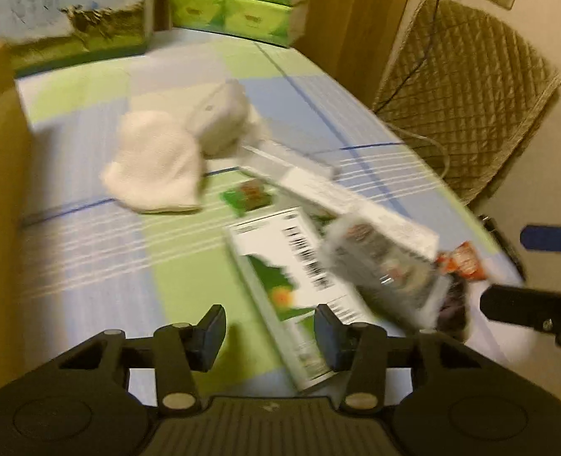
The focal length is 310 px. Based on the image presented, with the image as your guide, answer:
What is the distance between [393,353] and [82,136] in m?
0.35

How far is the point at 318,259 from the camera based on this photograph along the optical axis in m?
0.19

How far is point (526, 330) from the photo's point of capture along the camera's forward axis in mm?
214

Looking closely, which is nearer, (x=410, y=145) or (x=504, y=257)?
(x=504, y=257)

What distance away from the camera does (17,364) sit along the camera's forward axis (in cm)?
13.3

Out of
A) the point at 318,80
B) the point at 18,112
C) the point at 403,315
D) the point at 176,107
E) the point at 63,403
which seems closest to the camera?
the point at 63,403

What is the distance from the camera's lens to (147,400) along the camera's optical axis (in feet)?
0.48

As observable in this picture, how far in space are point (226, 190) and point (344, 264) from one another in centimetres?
12.7

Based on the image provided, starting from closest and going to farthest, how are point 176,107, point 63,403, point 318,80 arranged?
point 63,403
point 176,107
point 318,80

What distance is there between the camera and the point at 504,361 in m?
0.19

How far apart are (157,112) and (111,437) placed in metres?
0.24

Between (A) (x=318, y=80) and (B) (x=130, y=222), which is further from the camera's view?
(A) (x=318, y=80)

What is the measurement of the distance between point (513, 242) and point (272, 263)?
77.7 cm

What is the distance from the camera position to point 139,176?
229mm

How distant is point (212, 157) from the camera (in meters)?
0.28

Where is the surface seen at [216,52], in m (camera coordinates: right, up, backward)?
(-0.103, 0.290, -0.451)

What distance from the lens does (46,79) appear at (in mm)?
355

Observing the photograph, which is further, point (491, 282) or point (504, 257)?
point (504, 257)

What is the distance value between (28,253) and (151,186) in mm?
120

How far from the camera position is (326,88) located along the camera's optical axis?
1.360 feet

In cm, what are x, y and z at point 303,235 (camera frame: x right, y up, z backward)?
(1.5, -0.5, -20.4)

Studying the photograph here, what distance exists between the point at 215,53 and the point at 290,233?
0.40m

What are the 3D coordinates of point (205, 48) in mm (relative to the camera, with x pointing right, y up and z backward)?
(-125, 305, -457)
